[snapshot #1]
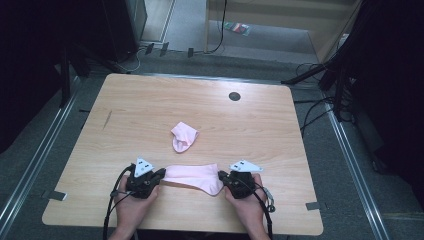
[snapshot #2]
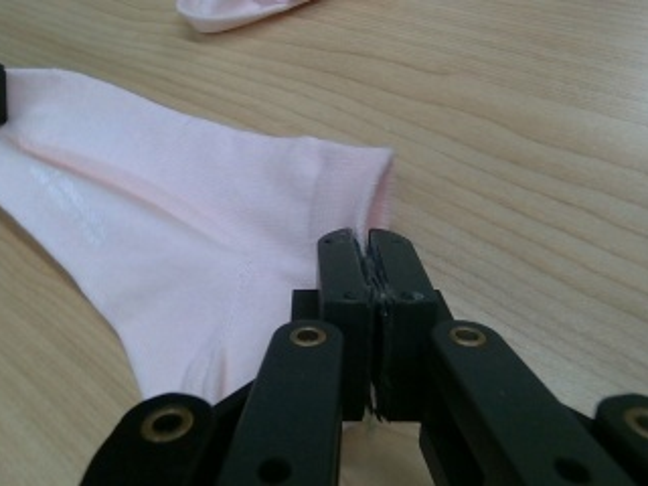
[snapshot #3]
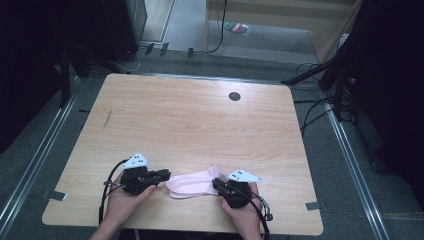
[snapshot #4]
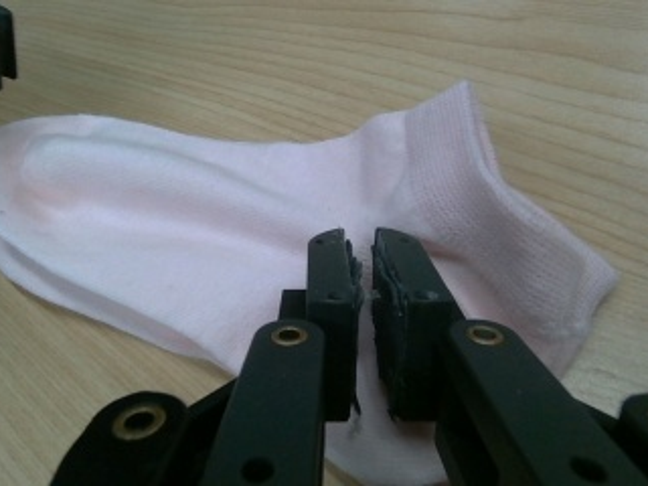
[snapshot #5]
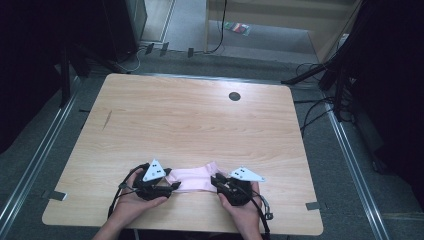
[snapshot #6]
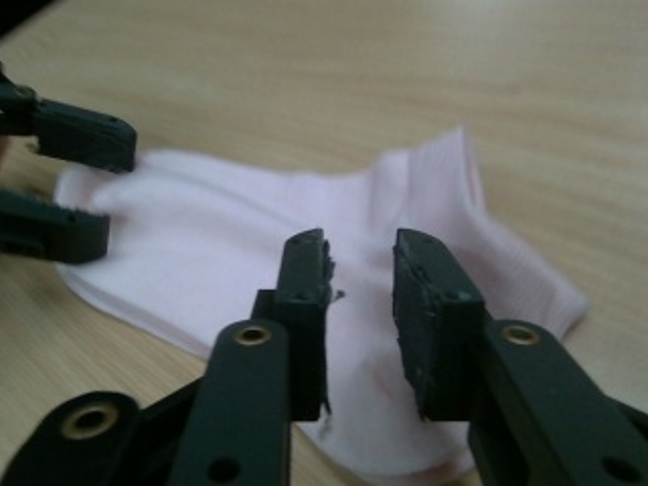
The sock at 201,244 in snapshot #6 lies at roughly 16 cm from the camera.
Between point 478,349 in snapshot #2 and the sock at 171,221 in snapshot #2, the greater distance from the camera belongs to the sock at 171,221 in snapshot #2.
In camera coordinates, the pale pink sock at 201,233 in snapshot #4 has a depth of 13 cm.
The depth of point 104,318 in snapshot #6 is 16 cm.
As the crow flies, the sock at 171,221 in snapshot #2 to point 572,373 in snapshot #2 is 12 cm.
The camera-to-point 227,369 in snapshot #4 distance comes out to 10 cm.
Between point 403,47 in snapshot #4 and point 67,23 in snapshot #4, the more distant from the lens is point 67,23 in snapshot #4.
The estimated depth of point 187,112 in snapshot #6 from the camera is 23 cm.
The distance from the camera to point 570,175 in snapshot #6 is 14 cm.
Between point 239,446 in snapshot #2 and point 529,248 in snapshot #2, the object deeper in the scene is point 529,248 in snapshot #2.
